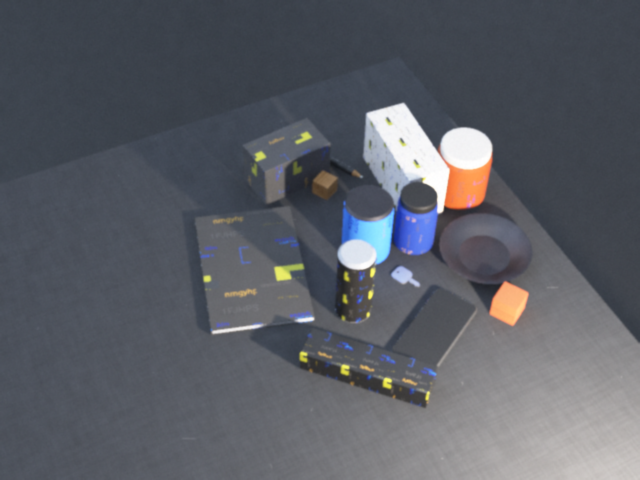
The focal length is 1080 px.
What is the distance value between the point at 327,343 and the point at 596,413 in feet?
1.261

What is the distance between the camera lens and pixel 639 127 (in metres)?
2.835

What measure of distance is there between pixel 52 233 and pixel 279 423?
49.4cm

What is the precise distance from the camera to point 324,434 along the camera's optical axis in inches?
57.85

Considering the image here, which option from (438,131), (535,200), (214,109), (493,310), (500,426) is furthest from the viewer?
(214,109)

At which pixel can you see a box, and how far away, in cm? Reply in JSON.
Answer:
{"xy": [402, 153], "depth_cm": 167.9}

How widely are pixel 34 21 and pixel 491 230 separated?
184.0 centimetres

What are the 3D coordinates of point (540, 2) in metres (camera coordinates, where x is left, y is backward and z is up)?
(-0.645, -3.172, 0.695)

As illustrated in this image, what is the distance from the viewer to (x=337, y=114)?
1.882 meters

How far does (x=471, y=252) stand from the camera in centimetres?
167.9

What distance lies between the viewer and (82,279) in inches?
64.33

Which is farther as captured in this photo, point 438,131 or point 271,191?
point 438,131

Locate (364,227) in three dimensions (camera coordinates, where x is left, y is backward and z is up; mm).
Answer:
(-65, -1590, 18)

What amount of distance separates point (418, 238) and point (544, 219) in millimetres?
1053

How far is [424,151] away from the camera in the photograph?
168.3 cm

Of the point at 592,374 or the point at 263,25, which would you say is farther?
the point at 263,25

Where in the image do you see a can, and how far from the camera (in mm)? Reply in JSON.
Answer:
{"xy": [355, 280], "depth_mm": 1510}

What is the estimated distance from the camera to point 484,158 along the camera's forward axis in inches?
65.58

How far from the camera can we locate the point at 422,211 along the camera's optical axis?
1600 mm
